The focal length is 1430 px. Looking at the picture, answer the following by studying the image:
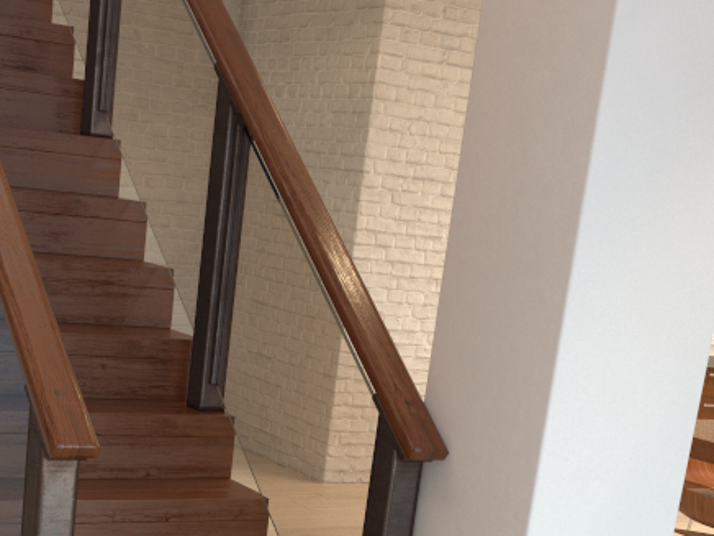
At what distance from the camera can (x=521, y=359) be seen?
10.5 ft

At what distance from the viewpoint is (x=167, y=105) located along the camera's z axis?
465 cm

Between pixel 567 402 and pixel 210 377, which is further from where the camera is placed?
pixel 210 377

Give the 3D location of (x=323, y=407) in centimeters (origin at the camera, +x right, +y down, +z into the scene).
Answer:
(-9, 36, 376)

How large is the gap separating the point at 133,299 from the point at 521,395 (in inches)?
69.3

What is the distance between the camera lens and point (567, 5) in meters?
3.21

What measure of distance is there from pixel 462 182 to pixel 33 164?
196 cm

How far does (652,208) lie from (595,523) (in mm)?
691

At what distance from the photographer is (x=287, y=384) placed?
3.92m

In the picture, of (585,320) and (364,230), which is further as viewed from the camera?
(364,230)

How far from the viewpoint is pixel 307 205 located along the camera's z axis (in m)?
3.89

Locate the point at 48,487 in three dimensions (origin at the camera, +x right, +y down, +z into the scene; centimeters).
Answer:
(-64, 45, 294)

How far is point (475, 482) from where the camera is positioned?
3.30 m

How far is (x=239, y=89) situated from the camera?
4.17 m

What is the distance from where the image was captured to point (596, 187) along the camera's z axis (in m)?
3.12

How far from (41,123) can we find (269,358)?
1610 mm

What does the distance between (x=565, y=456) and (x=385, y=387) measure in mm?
506

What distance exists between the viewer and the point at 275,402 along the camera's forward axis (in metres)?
3.97

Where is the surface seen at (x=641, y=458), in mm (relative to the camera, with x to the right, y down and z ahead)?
(645, 429, 3291)

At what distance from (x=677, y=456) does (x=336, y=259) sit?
1.00m

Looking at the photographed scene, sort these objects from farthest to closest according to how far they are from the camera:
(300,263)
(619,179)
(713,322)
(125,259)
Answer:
(125,259), (300,263), (713,322), (619,179)

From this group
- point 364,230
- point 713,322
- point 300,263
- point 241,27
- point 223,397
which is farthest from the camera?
point 241,27

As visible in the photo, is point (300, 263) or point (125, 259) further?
point (125, 259)
